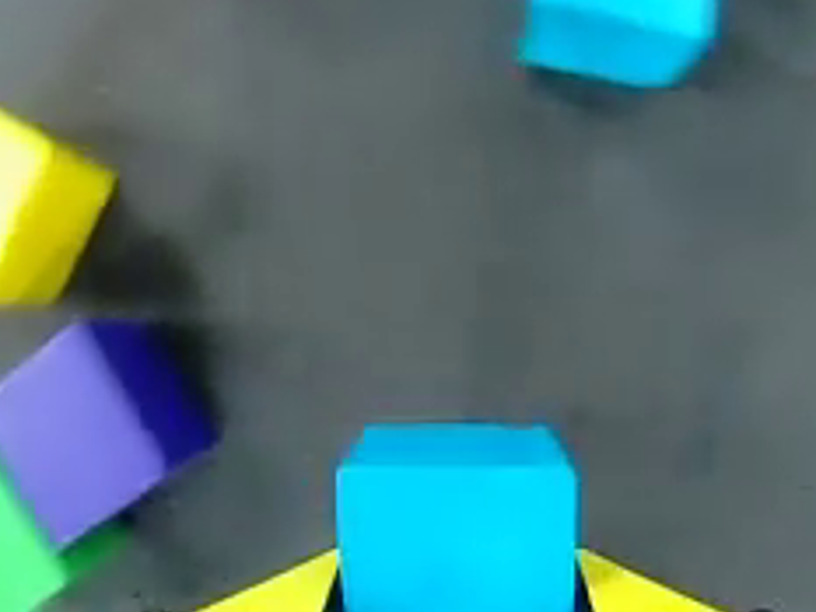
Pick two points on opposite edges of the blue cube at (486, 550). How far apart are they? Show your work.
Real size ≈ 2.9 cm
Edge pixels: (341, 550), (576, 550)
Size in the image = 576 - 341 = 235 px
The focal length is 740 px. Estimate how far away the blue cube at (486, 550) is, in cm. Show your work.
Distance from the camera = focal length * real size / size in the image = 740 * 2.9 / 235 = 9.1 cm
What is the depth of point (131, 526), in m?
0.139
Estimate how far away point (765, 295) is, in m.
0.148
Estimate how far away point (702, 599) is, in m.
0.144
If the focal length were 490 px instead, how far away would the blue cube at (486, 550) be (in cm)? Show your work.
Distance from the camera = focal length * real size / size in the image = 490 * 2.9 / 235 = 6.0 cm
